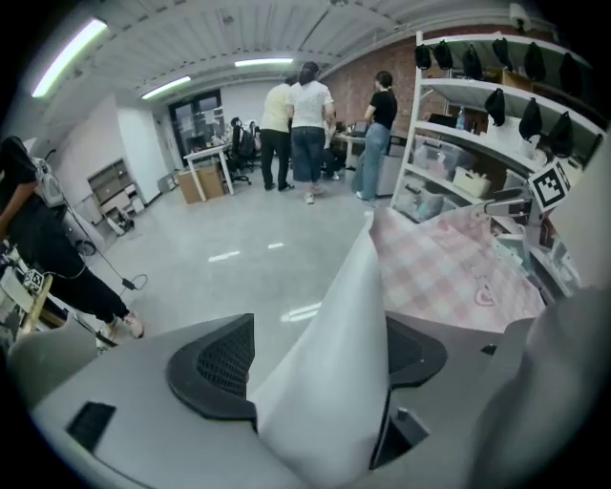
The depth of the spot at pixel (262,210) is 1635 mm.
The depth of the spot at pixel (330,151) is 2074 mm.
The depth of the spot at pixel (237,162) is 2072 mm.
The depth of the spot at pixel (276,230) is 1340 mm.
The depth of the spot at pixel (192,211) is 1737 mm.
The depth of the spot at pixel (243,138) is 1894 mm.
